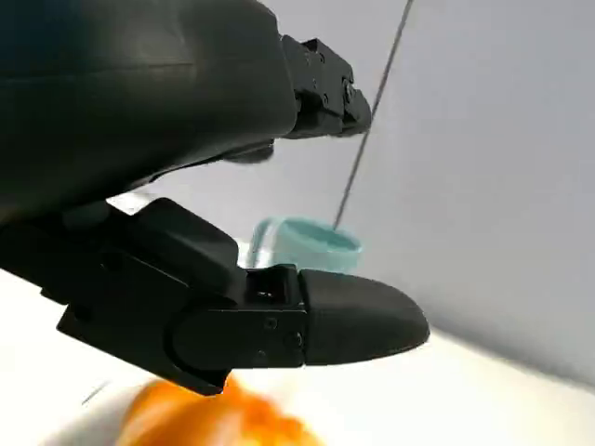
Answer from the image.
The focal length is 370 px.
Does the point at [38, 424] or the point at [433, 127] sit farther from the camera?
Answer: The point at [433, 127]
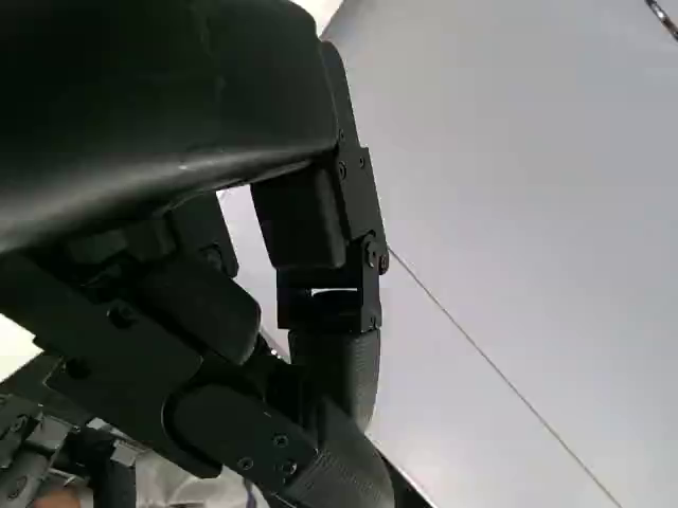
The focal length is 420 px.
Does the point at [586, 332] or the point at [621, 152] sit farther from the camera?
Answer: The point at [586, 332]
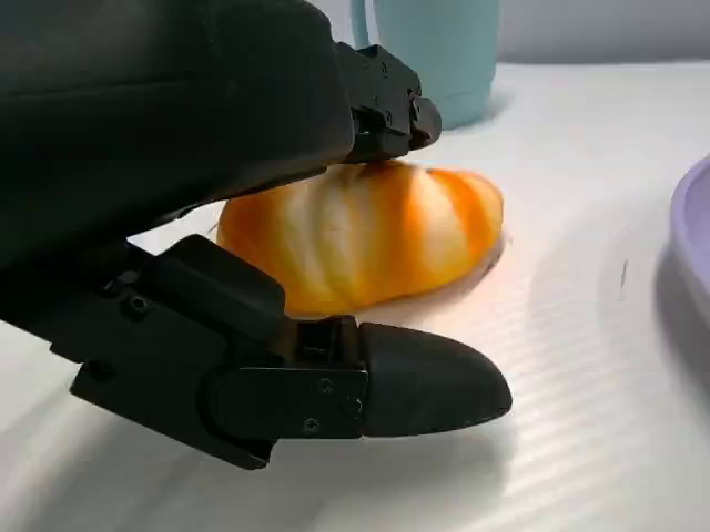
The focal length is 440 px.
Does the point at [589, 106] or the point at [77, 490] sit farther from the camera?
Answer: The point at [589, 106]
